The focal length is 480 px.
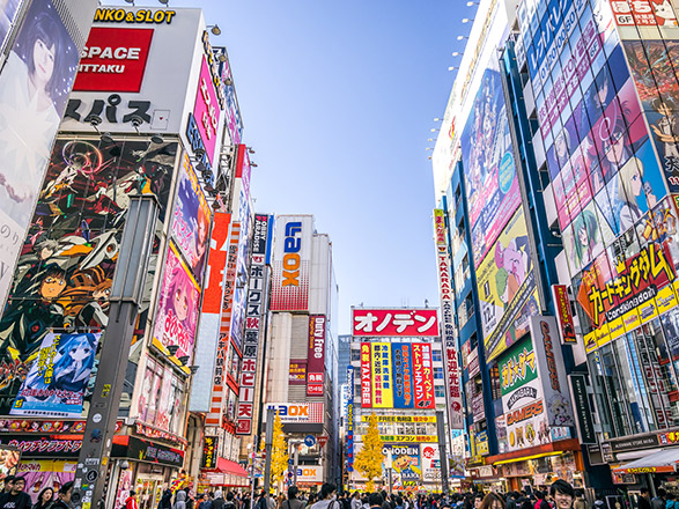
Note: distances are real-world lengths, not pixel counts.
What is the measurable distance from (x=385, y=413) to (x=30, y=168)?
192ft

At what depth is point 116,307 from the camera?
30.4 ft

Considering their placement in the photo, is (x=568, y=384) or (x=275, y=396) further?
(x=275, y=396)

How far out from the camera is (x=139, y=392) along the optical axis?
21215 mm

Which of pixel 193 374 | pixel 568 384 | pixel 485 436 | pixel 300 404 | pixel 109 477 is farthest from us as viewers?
pixel 300 404

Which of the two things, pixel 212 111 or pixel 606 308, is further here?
pixel 212 111

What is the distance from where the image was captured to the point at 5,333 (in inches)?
800

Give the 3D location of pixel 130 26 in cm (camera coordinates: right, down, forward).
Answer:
(-1266, -1381, 2875)

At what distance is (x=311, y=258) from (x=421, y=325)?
65.5 ft

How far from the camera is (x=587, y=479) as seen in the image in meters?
21.9

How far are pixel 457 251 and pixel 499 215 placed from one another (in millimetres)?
13824

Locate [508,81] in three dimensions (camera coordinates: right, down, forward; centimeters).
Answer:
(1202, -1231, 3417)

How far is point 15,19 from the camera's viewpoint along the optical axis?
12.6 meters

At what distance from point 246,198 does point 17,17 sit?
103 ft

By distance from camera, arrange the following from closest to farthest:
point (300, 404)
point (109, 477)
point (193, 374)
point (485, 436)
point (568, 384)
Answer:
1. point (109, 477)
2. point (568, 384)
3. point (193, 374)
4. point (485, 436)
5. point (300, 404)

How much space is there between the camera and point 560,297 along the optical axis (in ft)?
79.8

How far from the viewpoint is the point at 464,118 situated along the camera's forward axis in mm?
45854

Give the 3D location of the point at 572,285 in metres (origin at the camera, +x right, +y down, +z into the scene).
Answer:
(11.80, 1.56, 24.40)

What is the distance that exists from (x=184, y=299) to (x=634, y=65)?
80.5 ft

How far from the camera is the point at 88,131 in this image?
25.3 meters

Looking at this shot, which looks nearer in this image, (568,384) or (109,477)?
(109,477)

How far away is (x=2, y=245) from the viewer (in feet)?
41.1

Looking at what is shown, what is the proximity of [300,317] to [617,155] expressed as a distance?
53.5 meters
